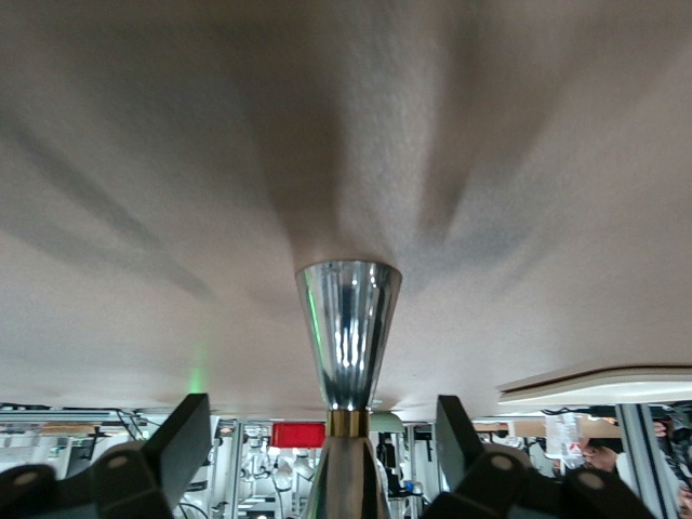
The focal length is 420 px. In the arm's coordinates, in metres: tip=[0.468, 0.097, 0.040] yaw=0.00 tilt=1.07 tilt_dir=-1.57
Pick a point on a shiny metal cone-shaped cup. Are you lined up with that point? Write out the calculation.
Shiny metal cone-shaped cup: pixel (348, 324)
Where the gripper would land if lowered straight down: (323, 303)
Gap right in the picture ≈ 0.011 m
Gap up in the picture ≈ 0.038 m, ignoring height (the point only appears below the landing spot because of the viewpoint)
Picture right, in the arm's axes = (cos(yaw), sin(yaw)) = (cos(0.00), sin(0.00)) = (1.000, 0.000)
Picture up, in the arm's axes = (-sin(yaw), cos(yaw)) = (0.000, 1.000)
Move = gap right × picture right + gap up × picture up = 0.011 × (1.000, 0.000) + 0.038 × (0.000, 1.000) = (0.011, 0.038) m
New position = tip + move = (0.468, 0.097) + (0.011, 0.038) = (0.479, 0.135) m
Distance to move = √(0.011² + 0.038²) = 0.040 m
Lined up (within 0.02 m)? 0.040 ≥ 0.02, so no
